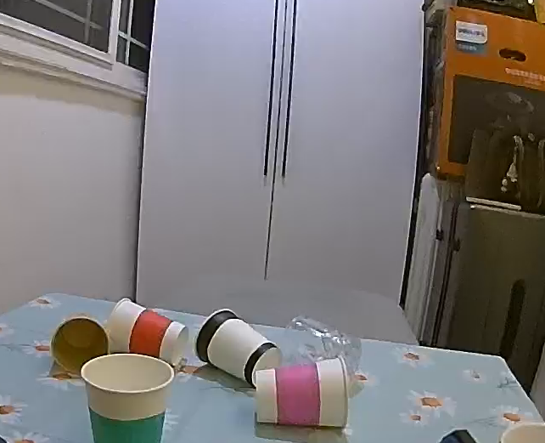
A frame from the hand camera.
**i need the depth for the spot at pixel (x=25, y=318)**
Close to 0.7 meters.

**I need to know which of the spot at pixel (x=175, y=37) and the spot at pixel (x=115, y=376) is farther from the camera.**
I'd go with the spot at pixel (x=175, y=37).

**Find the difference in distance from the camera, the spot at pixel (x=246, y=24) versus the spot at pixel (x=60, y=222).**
It's 0.4 meters deeper.

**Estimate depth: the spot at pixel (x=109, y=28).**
Somewhere near 1.7 meters.

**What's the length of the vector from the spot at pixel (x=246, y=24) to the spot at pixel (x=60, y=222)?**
approx 1.0 meters

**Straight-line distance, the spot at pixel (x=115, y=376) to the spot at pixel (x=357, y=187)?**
About 1.5 meters apart.

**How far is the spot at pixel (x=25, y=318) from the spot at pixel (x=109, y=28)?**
They're about 1.2 meters apart.

